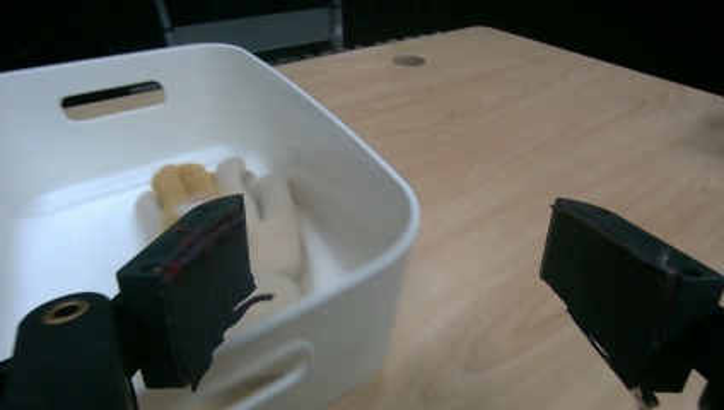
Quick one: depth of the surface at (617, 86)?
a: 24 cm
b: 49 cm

b: 49 cm

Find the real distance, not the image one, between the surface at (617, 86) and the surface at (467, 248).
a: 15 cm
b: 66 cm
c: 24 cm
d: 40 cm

d: 40 cm

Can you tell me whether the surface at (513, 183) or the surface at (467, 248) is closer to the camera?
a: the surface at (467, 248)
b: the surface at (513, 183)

a: the surface at (467, 248)

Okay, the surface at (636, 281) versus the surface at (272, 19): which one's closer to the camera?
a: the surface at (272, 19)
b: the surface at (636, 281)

b: the surface at (636, 281)

